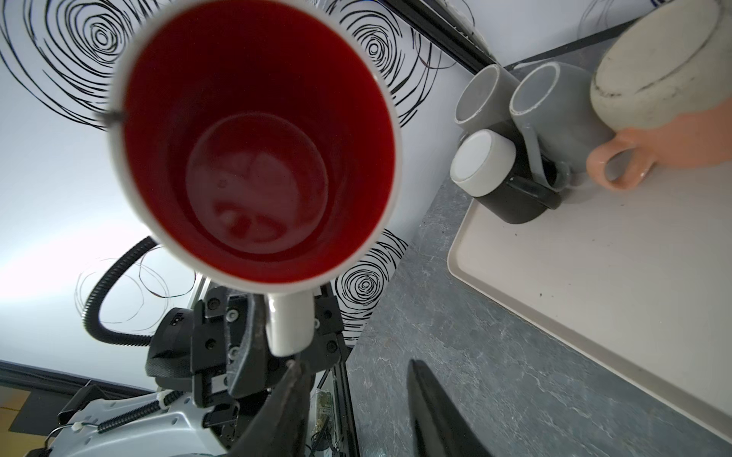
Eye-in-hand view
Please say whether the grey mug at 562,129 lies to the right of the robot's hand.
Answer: Yes.
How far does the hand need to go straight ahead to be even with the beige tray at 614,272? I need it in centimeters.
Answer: 12.6 centimetres.
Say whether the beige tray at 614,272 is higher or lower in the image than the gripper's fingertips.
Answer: Higher.
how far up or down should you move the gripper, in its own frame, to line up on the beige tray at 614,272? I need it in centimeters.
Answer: Down: 5.1 centimetres.
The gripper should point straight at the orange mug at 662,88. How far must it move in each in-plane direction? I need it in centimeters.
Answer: Right: 20.6 centimetres, up: 8.8 centimetres.
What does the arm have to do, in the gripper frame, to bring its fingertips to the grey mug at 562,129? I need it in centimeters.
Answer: Right: 20.9 centimetres, up: 5.4 centimetres, forward: 20.6 centimetres.
